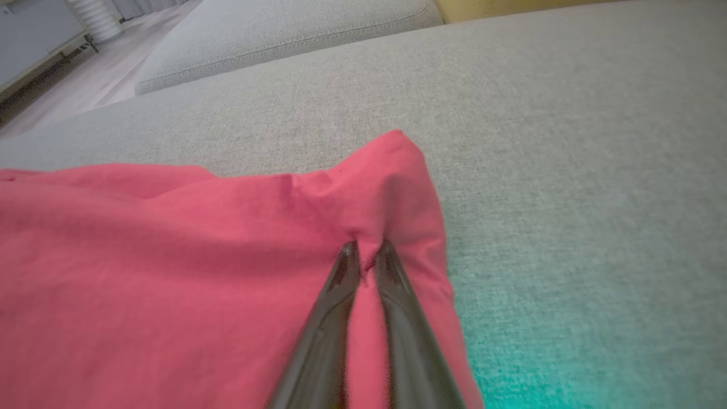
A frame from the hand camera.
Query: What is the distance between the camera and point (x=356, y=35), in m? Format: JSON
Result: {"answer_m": 0.420}
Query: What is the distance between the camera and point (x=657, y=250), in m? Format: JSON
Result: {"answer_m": 0.093}
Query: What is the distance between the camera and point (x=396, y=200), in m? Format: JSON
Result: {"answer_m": 0.094}
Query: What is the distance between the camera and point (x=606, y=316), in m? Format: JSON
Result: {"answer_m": 0.084}
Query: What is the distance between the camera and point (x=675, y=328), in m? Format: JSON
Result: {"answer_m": 0.079}
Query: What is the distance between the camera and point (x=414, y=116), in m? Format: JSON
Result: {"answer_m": 0.155}
